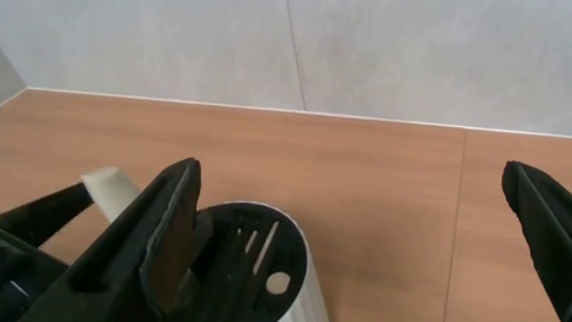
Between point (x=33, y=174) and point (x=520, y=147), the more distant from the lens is point (x=33, y=174).
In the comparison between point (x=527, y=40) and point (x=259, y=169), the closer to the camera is point (x=527, y=40).
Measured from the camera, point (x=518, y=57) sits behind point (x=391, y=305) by 4.2 inches.
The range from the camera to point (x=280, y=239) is 14.2 inches.
